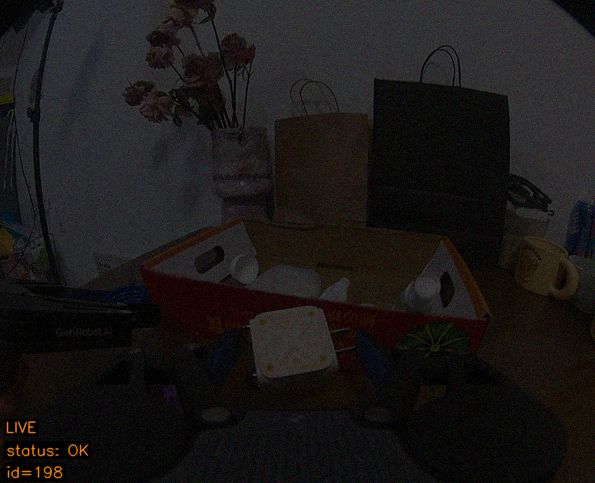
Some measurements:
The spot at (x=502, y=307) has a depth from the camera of 30.9 centimeters.
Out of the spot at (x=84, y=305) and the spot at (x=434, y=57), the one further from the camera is the spot at (x=434, y=57).
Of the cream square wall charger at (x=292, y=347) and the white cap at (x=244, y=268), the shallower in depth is the cream square wall charger.
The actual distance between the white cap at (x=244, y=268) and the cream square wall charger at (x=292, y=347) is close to 26.6 centimeters.
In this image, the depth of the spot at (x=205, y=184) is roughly 71.4 centimeters.
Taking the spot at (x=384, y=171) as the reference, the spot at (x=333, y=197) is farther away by 8.2 centimeters.
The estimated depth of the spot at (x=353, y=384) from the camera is 21.1 centimeters.
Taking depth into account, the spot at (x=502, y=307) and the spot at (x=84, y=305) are 44.7 centimeters apart.
